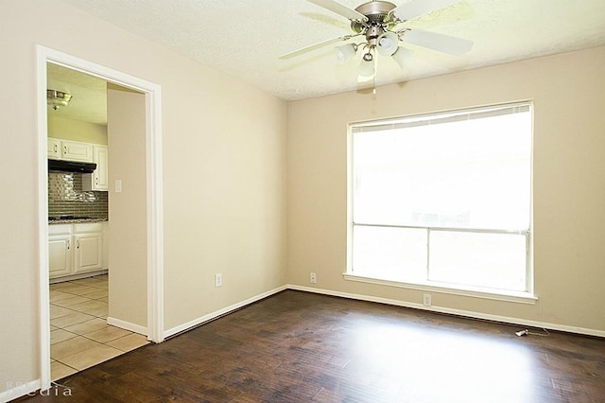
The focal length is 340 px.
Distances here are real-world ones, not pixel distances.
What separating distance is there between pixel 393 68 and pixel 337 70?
0.58 metres

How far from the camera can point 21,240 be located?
6.96 ft

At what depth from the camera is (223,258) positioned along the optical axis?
12.2ft

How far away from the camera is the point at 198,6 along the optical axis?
7.72 ft

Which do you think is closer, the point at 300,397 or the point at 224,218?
the point at 300,397

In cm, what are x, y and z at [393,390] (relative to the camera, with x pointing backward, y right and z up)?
(-223, 60, -123)

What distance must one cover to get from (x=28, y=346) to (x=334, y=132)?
357 centimetres

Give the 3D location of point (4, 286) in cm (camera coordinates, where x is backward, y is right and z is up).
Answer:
(-205, -179, -51)

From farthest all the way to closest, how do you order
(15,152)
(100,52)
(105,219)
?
(105,219)
(100,52)
(15,152)

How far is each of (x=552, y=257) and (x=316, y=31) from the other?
2.97 m

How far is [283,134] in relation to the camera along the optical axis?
4.67 metres

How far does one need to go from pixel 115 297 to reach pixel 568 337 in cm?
422

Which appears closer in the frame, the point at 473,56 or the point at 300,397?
the point at 300,397

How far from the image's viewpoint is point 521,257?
3.42 meters

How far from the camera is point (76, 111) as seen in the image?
16.7ft

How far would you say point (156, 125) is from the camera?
295cm

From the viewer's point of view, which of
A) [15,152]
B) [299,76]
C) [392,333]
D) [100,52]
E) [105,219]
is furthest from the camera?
[105,219]

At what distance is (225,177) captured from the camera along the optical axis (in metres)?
3.73

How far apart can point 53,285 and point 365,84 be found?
17.1 ft

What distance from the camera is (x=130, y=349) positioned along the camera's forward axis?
9.22ft

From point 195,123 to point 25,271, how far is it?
1.83m

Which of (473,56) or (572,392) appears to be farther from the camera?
(473,56)

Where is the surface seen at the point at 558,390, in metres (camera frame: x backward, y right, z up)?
(-2.22, 1.67, -1.23)
